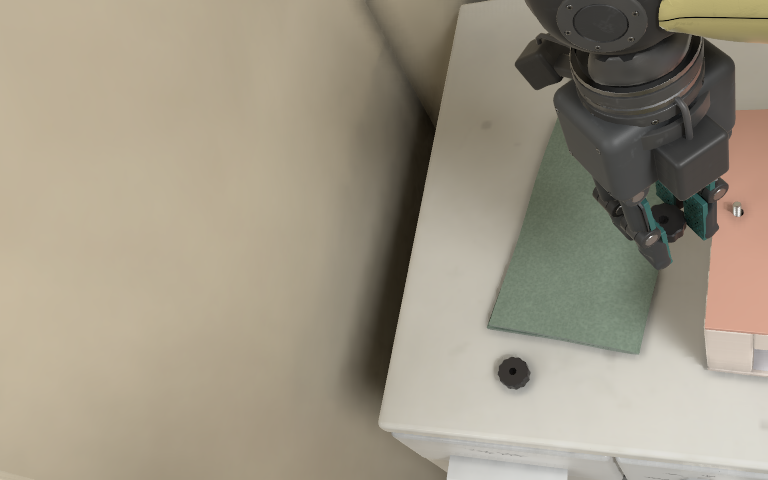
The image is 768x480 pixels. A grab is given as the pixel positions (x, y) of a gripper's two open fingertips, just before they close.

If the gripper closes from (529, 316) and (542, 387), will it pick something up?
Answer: No

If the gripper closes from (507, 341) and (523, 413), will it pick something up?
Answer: Yes

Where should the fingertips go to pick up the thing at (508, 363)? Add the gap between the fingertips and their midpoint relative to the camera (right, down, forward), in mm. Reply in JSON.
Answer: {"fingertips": [[494, 391], [537, 359]], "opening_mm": 49, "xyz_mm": [122, 125, 674]}

